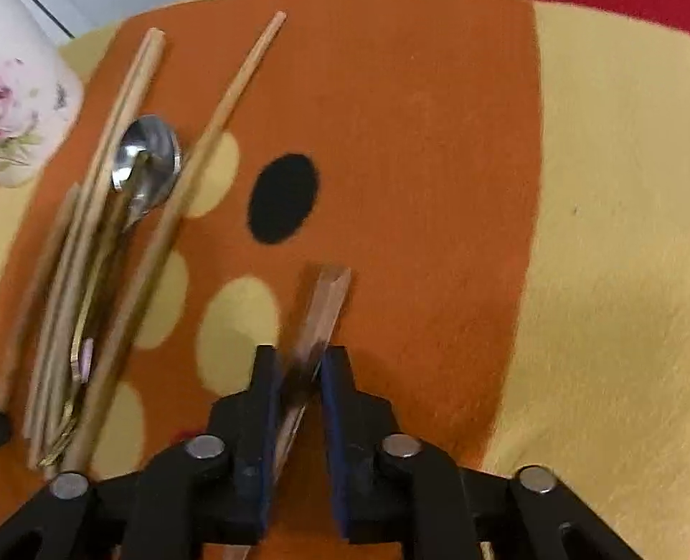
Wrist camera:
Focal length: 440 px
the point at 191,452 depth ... 77 mm
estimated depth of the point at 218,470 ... 75 mm
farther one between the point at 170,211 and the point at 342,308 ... the point at 170,211
